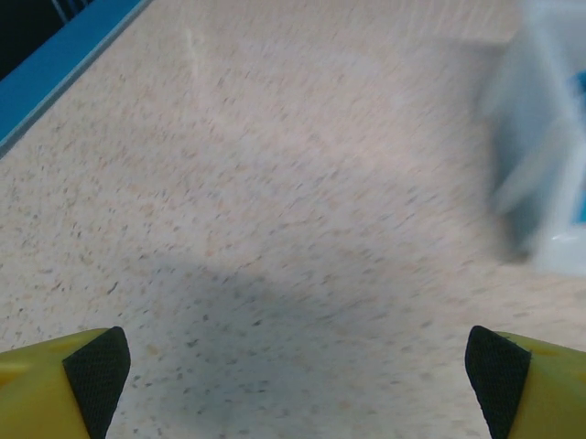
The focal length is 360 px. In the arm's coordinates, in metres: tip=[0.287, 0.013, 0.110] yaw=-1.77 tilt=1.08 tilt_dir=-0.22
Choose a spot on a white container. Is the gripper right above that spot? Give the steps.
White container: pixel (532, 102)
Where the gripper would land: (290, 402)
Offset right in the image ≈ 0.141 m
Offset up in the image ≈ 0.155 m
Image right, in the arm's axes = (cos(yaw), sin(yaw)) = (cos(-1.77), sin(-1.77)) = (-0.198, -0.980)
Image up, in the arm's axes = (-sin(yaw), cos(yaw)) = (0.980, -0.198)
Move = offset right × image right + offset up × image up = 0.141 × (-0.198, -0.980) + 0.155 × (0.980, -0.198) = (0.124, -0.169) m
Goal = tip + move = (0.287, 0.013) + (0.124, -0.169) = (0.411, -0.156) m
Distance to move = √(0.124² + (-0.169)²) = 0.210 m
Lined up (within 0.02 m)? 0.210 ≥ 0.02, so no
